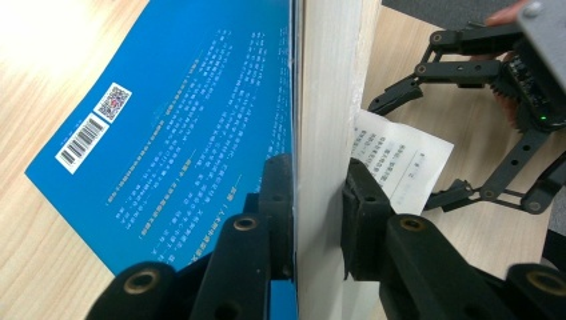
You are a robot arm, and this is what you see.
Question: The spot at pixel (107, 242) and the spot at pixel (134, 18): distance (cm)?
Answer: 20.7 cm.

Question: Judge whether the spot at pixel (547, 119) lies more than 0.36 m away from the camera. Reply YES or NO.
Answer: NO.

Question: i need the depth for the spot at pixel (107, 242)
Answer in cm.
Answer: 21.9 cm.

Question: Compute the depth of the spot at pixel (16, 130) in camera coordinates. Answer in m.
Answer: 0.244 m.

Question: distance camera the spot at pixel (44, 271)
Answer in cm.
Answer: 21.6 cm.

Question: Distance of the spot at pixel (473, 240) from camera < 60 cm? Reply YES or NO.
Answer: YES.

